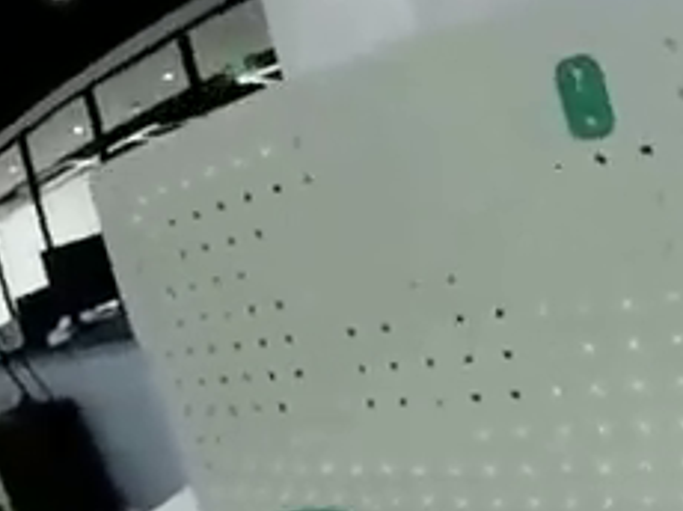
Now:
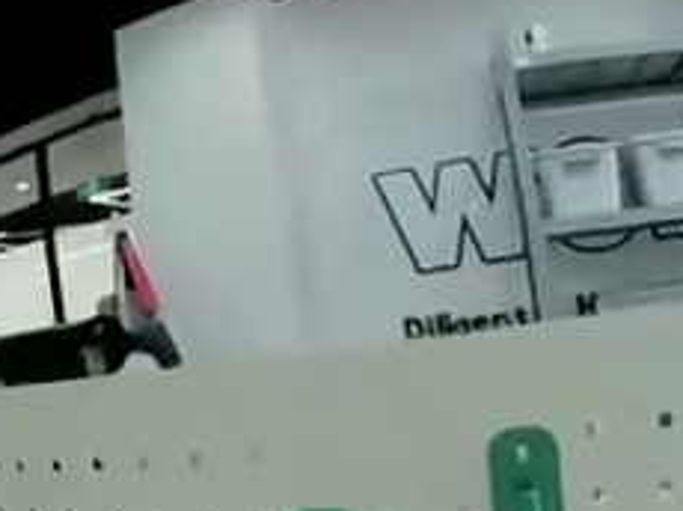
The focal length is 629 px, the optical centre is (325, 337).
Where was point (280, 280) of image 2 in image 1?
hidden
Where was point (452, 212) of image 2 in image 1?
hidden
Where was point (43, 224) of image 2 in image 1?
[194, 110]
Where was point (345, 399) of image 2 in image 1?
[460, 55]
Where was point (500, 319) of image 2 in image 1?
hidden
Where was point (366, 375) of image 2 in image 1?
[471, 38]
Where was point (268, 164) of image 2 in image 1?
[408, 19]
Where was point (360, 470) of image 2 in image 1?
[476, 101]
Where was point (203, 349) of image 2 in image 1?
hidden
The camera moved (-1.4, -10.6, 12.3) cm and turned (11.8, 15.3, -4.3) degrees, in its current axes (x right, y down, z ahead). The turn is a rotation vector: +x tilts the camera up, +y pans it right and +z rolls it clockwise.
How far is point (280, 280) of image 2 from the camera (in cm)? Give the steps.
Match in image 1: hidden, so can't triangulate
Estimated depth ~ 259.6 cm
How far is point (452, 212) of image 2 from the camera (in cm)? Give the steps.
Match in image 1: hidden, so can't triangulate
Estimated depth ~ 256.9 cm
